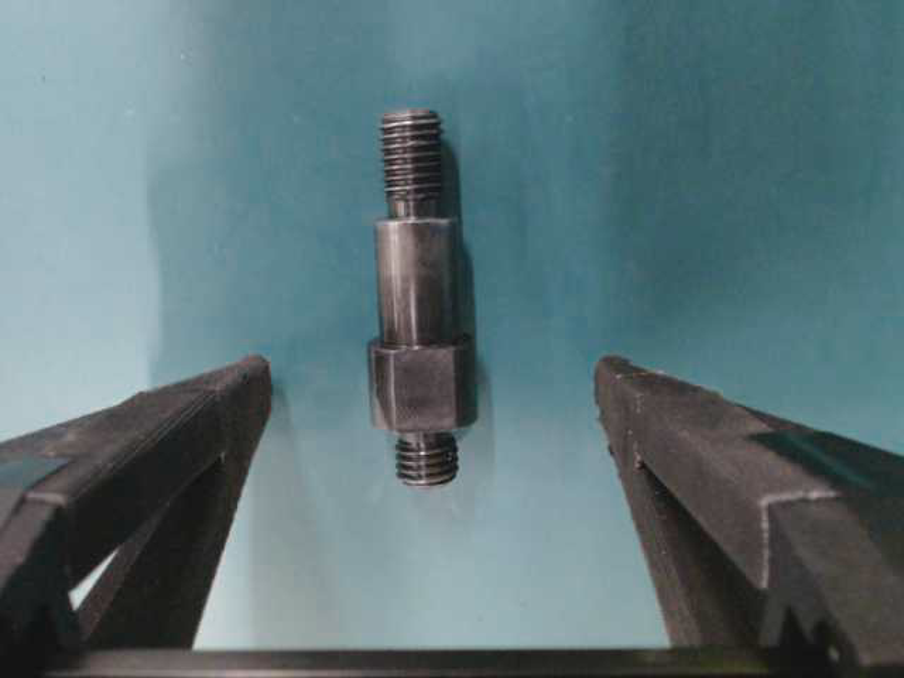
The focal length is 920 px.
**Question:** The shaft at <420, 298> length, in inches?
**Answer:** Best guess, 2.5 in.

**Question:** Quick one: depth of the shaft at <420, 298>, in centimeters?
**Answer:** 15.6 cm or so.

